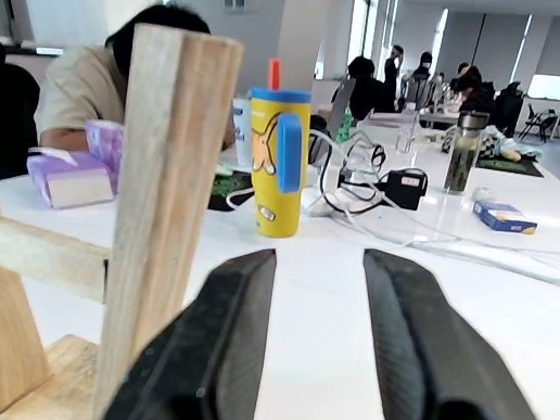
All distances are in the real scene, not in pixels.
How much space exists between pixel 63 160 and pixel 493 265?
70.6cm

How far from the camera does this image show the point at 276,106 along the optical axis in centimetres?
44.9

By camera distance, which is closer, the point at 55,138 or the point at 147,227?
the point at 147,227

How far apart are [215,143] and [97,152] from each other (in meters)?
0.629

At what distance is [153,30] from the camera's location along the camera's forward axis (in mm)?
106

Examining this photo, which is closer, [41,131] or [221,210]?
[221,210]

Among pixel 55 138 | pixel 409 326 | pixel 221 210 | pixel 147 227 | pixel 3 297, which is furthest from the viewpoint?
pixel 55 138

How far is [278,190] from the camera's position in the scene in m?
0.473

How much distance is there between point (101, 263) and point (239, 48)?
3.98 inches

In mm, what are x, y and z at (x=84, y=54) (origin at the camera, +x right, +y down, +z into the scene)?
(-505, -398, 958)

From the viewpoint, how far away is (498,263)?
17.01 inches

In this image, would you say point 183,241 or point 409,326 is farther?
point 183,241

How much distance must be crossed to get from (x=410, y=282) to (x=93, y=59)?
3.654ft

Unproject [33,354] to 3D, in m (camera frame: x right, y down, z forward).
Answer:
(-0.161, 0.095, 0.221)

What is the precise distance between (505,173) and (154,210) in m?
1.102

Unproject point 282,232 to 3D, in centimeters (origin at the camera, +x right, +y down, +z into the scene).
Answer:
(0.5, 3.5, 49.9)

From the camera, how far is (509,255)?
45.7 cm

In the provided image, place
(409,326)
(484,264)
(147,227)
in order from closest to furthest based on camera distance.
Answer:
(409,326) → (147,227) → (484,264)

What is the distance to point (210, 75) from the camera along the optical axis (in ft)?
0.369

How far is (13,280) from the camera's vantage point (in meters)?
0.209

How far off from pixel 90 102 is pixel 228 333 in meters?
1.030

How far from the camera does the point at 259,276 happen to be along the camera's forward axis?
0.077m

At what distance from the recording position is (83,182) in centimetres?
61.7
